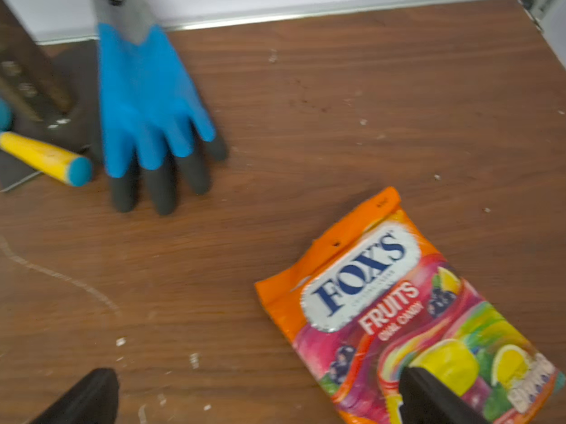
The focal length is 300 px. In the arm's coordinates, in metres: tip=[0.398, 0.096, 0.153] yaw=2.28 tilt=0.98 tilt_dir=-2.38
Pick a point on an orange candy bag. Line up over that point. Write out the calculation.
Orange candy bag: at (372, 306)
Spot straight below the gripper: (261, 392)
Error right in the picture ≈ 0.078 m
Error up in the picture ≈ 0.050 m
Picture right, in the arm's axes = (cos(yaw), sin(yaw)) = (cos(2.28), sin(2.28)) = (-0.651, 0.759)
Picture up, in the arm's axes = (-sin(yaw), cos(yaw)) = (-0.759, -0.651)
Move = error right × picture right + error up × picture up = 0.078 × (-0.651, 0.759) + 0.050 × (-0.759, -0.651) = (-0.089, 0.027) m
Goal = tip + move = (0.398, 0.096) + (-0.089, 0.027) = (0.309, 0.123) m
Distance to move = √((-0.089)² + 0.027²) = 0.093 m
Lined up to begin with (within 0.02 m)? 0.093 ≥ 0.02, so no
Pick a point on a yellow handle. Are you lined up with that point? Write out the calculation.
Yellow handle: at (64, 165)
Spot straight below the gripper: (261, 392)
Error right in the picture ≈ -0.167 m
Error up in the picture ≈ 0.160 m
Picture right, in the arm's axes = (cos(yaw), sin(yaw)) = (cos(2.28), sin(2.28)) = (-0.651, 0.759)
Picture up, in the arm's axes = (-sin(yaw), cos(yaw)) = (-0.759, -0.651)
Move = error right × picture right + error up × picture up = -0.167 × (-0.651, 0.759) + 0.160 × (-0.759, -0.651) = (-0.013, -0.231) m
Goal = tip + move = (0.398, 0.096) + (-0.013, -0.231) = (0.385, -0.135) m
Distance to move = √((-0.013)² + (-0.231)²) = 0.231 m
Lined up (within 0.02 m)? 0.231 ≥ 0.02, so no
